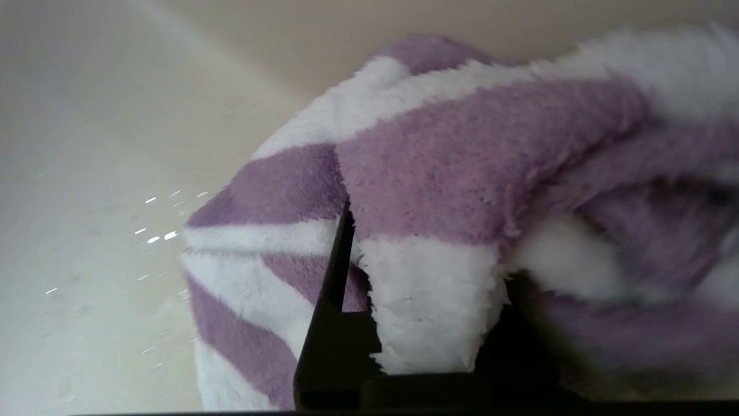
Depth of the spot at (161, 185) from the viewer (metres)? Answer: ~0.21m
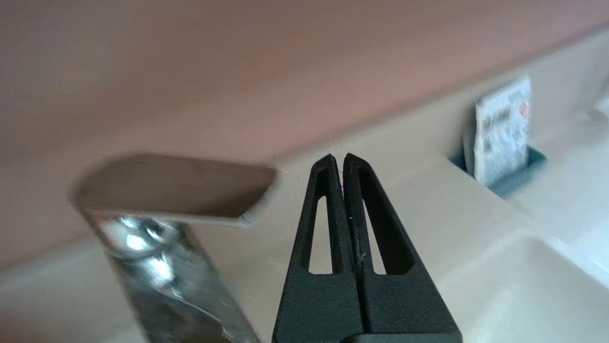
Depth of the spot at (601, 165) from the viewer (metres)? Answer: ~0.43m
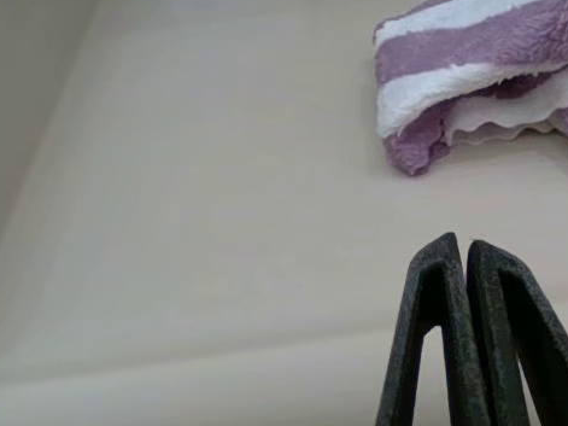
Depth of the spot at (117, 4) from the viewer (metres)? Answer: ~0.42m
